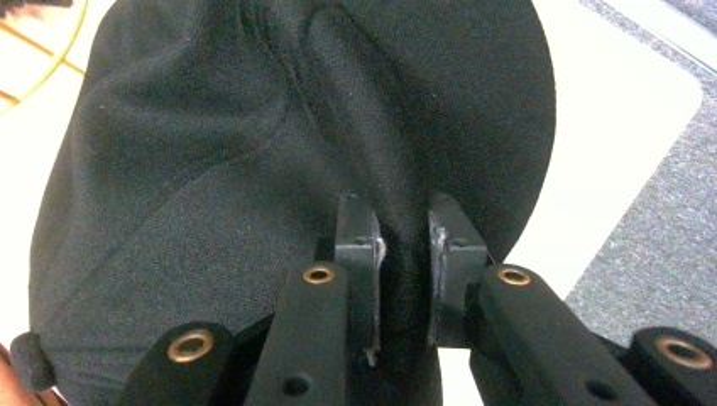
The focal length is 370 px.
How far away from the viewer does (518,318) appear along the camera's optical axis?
6.0 centimetres

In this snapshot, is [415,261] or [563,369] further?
[415,261]

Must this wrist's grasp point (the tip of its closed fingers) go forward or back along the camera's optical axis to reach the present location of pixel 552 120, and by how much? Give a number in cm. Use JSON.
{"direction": "forward", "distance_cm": 3.8}

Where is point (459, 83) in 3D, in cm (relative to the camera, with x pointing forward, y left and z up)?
(14.2, -3.9, 4.6)

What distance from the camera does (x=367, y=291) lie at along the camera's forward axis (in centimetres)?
8.0

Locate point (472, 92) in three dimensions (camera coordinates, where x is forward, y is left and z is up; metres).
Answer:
(0.144, -0.045, 0.043)

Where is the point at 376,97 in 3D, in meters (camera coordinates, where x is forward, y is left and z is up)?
(0.112, -0.006, 0.032)

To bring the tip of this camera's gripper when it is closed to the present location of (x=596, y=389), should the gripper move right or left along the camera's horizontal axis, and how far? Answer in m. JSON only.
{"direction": "right", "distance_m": 0.022}

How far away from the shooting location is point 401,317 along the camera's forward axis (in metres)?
0.090

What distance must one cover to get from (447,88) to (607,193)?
0.284 m

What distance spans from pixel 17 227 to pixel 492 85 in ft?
1.437

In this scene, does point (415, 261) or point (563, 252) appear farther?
point (563, 252)

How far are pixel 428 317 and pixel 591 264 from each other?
1.022 meters

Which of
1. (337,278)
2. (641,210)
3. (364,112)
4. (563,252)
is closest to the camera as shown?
(337,278)

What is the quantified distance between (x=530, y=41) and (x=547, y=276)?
0.251 metres

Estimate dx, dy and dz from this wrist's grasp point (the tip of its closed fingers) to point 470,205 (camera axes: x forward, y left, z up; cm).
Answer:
(3.0, -3.5, 0.5)

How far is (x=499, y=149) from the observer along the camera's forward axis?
5.76 inches

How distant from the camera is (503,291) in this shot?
0.067 metres

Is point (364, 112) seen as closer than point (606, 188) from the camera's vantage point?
Yes

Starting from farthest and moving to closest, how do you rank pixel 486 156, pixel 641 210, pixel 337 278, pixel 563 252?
1. pixel 641 210
2. pixel 563 252
3. pixel 486 156
4. pixel 337 278

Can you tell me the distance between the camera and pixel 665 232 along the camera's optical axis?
0.926 m

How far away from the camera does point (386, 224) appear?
94 mm

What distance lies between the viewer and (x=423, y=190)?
0.331ft

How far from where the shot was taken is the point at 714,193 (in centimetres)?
93.1

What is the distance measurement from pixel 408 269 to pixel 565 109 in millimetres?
336

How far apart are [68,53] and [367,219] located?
427 mm

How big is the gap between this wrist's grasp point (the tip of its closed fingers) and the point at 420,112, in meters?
0.049
